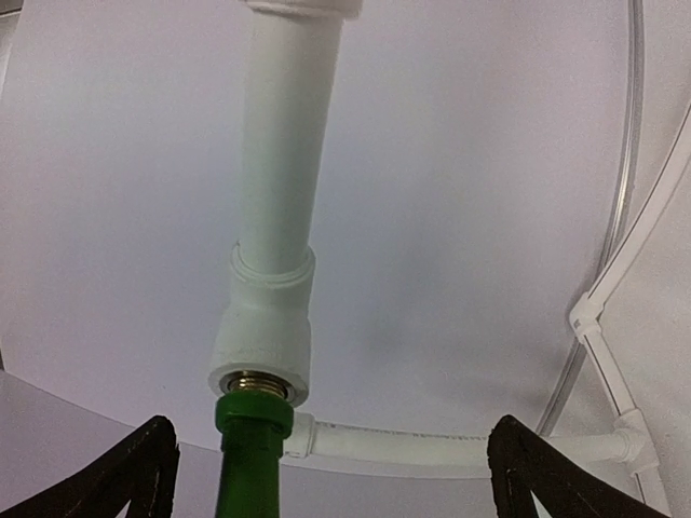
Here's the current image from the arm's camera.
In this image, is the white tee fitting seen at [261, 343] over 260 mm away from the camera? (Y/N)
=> N
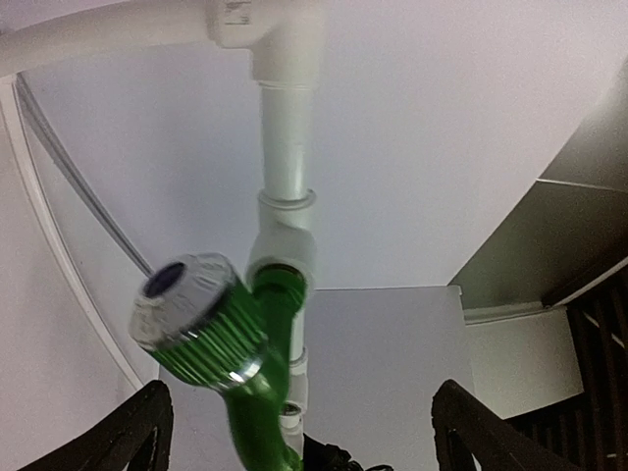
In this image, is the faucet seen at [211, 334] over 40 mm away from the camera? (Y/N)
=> Y
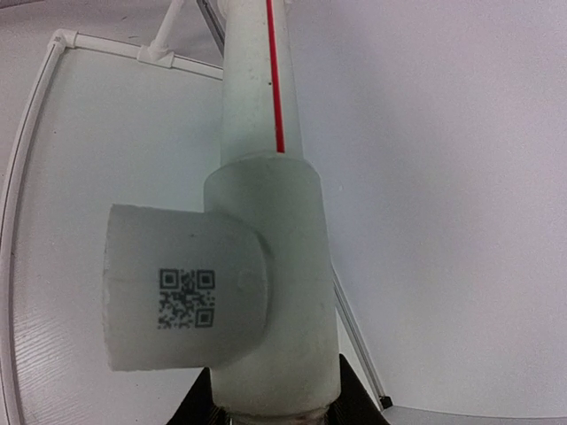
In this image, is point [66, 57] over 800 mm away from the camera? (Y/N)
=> N
